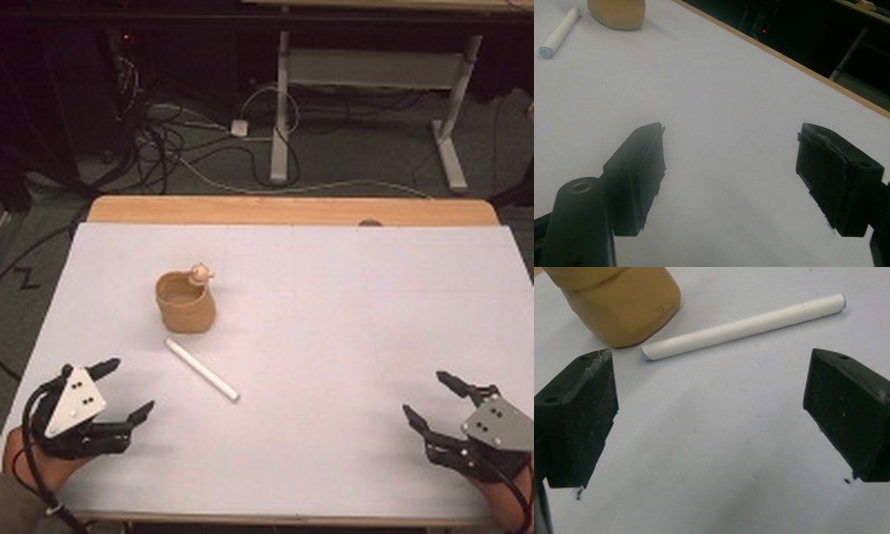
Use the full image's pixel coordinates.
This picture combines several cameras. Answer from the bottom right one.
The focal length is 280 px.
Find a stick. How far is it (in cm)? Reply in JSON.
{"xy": [744, 326], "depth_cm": 19.2}
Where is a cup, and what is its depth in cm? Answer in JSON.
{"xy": [610, 285], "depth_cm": 18.1}
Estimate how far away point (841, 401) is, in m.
0.087
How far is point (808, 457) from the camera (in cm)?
13.8
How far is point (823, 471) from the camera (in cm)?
13.3
